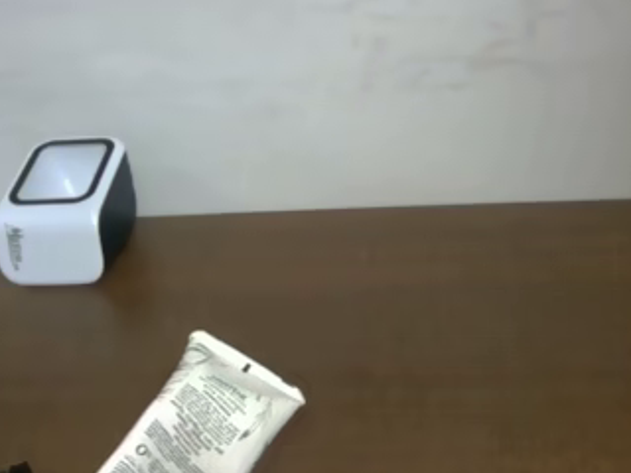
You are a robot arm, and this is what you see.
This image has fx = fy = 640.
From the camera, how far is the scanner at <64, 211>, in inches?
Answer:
20.3 in
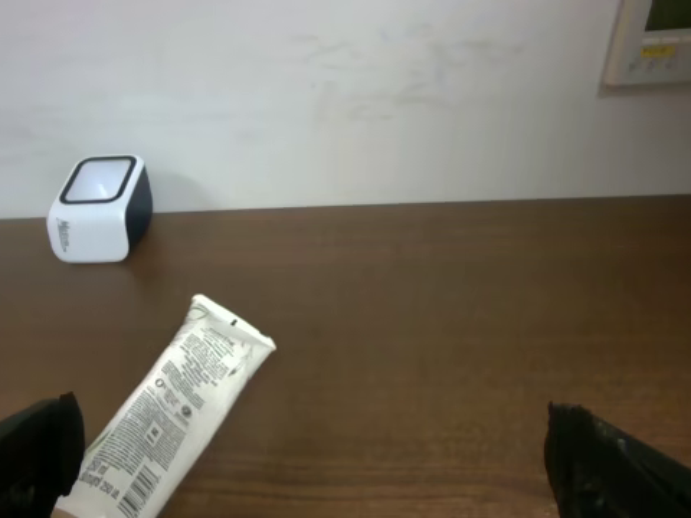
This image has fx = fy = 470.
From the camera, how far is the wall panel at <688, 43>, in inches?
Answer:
22.0 in
